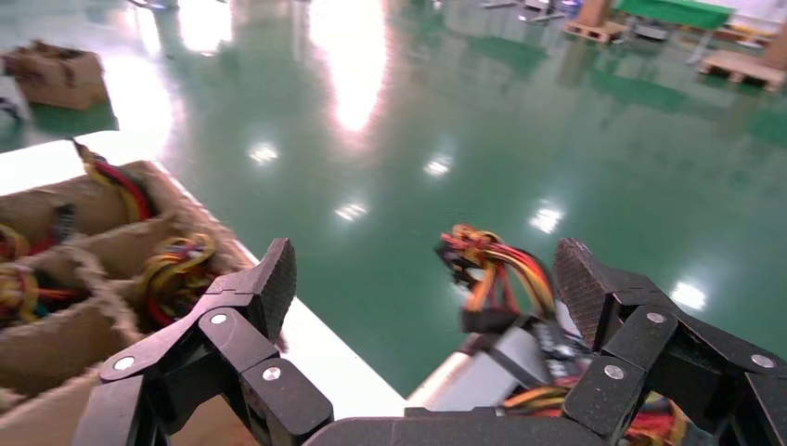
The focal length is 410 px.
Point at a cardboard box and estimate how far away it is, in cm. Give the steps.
Pixel: (58, 73)
Edges: (52, 104), (60, 47)
Apparent size = √((60 − 52)² + (104 − 47)²) = 58 px
Actual size ≈ 34.5 cm
Depth = focal length × actual size / apparent size = 410 × 34.5 / 58 = 243.9 cm
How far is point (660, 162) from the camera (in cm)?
314.5
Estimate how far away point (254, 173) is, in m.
2.313
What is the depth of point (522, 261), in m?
0.349
